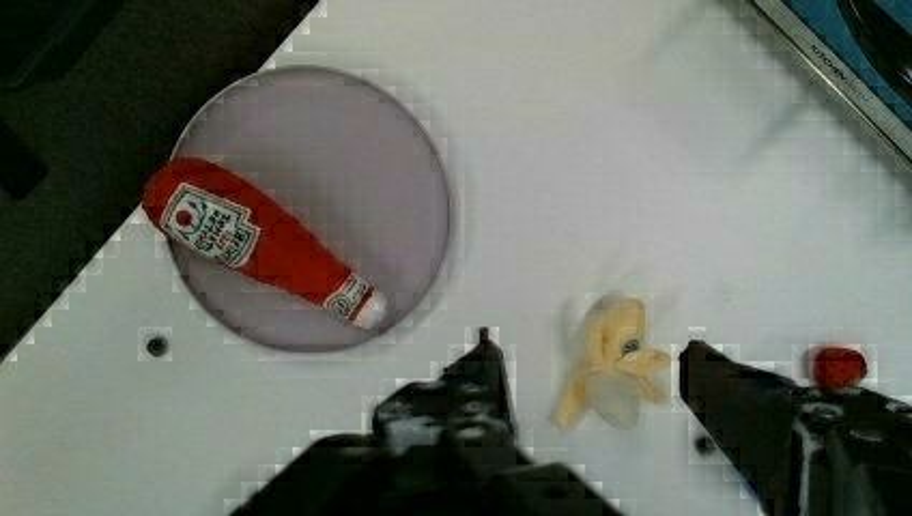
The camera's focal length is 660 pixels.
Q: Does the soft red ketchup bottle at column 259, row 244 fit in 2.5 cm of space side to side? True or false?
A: False.
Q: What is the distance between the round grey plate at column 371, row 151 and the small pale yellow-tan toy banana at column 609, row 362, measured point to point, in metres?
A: Around 0.290 m.
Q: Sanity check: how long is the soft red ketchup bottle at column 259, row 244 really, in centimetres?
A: Around 20.8 cm.
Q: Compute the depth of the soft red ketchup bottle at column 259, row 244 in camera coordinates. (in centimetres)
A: Around 53.5 cm.
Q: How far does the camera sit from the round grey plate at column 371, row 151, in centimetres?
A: Around 60.1 cm.
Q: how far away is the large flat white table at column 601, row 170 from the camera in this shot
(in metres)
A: Around 0.607 m.
